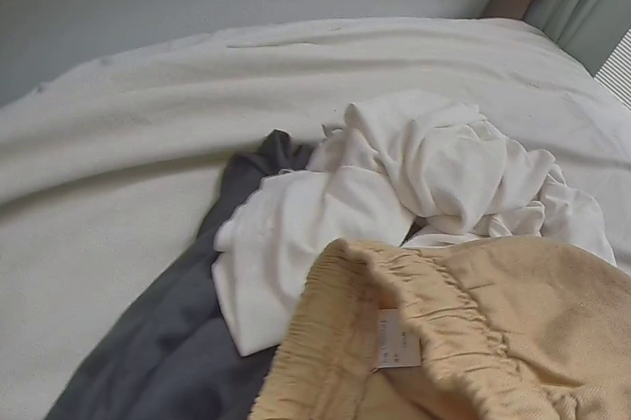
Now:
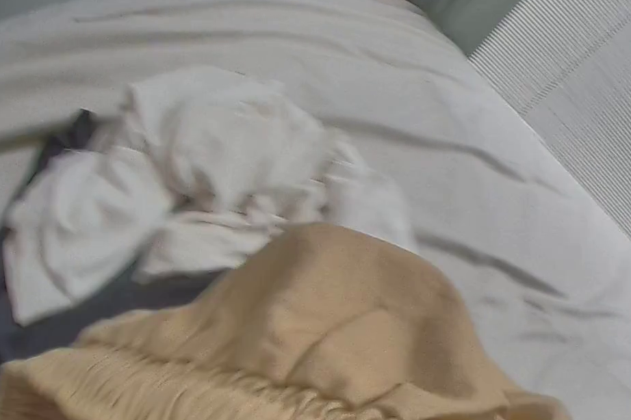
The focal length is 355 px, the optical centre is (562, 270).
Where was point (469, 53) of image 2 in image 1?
[594, 70]
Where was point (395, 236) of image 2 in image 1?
[606, 253]
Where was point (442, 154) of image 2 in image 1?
[604, 171]
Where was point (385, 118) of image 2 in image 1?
[551, 139]
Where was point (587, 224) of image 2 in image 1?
out of view
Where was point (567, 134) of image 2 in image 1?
out of view
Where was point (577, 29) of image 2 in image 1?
out of view
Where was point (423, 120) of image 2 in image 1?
[580, 138]
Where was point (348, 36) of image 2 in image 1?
[494, 62]
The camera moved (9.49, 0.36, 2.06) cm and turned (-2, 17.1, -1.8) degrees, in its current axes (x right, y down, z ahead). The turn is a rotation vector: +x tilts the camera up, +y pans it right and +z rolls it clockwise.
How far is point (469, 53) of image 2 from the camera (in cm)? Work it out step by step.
Same point in image 1: (594, 70)
Lens distortion: too large to triangulate
Depth ≈ 92.8 cm
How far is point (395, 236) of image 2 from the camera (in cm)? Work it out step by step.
Same point in image 1: (606, 253)
Lens distortion: too large to triangulate
Depth ≈ 30.3 cm
